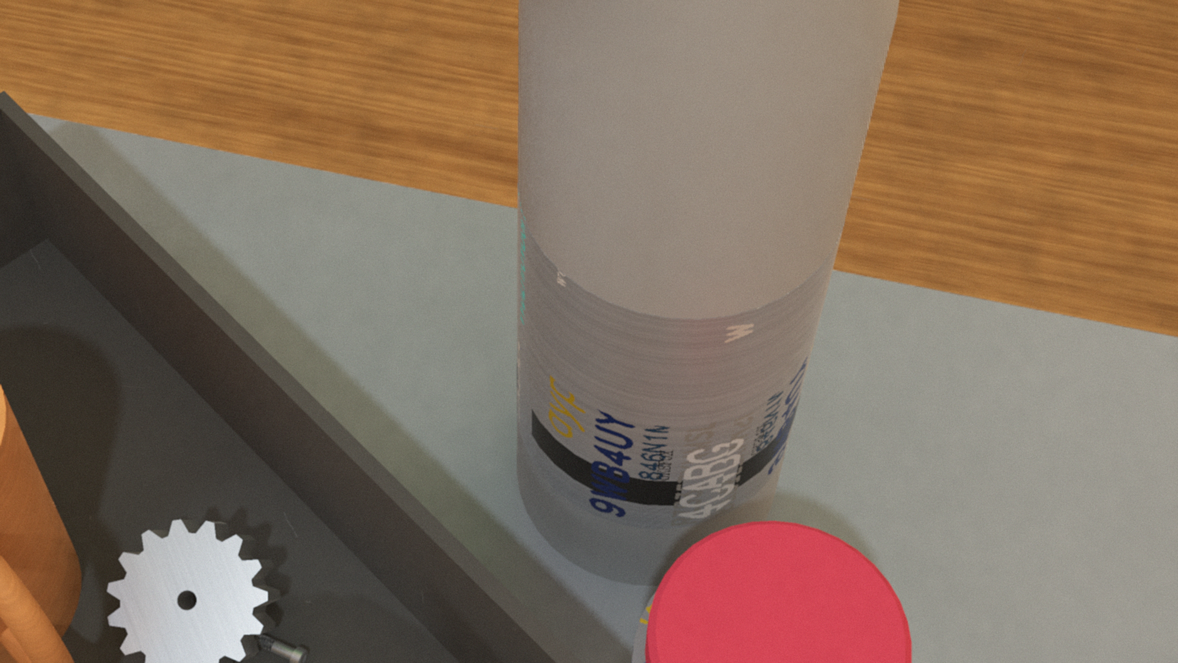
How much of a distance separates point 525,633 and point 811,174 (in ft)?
0.51

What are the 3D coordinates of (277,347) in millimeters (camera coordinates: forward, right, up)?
(625, -109, -6)

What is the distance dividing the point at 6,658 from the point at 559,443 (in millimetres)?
180

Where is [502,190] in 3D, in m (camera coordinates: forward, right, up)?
(1.747, -0.085, 0.138)

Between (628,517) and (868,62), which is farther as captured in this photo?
(628,517)

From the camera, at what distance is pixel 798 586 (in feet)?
1.56

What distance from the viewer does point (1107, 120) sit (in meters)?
1.82

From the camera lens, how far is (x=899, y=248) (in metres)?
1.73

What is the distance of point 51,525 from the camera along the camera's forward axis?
533 millimetres

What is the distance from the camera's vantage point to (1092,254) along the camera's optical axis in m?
1.73

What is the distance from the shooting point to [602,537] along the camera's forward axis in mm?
558

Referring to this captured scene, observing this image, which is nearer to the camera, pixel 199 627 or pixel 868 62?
pixel 868 62

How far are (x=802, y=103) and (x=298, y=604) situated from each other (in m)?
0.27

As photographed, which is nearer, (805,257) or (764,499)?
(805,257)

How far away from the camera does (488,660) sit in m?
0.53

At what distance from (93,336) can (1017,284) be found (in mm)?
1232

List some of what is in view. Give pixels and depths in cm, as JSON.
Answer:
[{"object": "bolt", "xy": [282, 649], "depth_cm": 55.4}]

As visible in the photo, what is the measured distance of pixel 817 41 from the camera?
0.38 metres
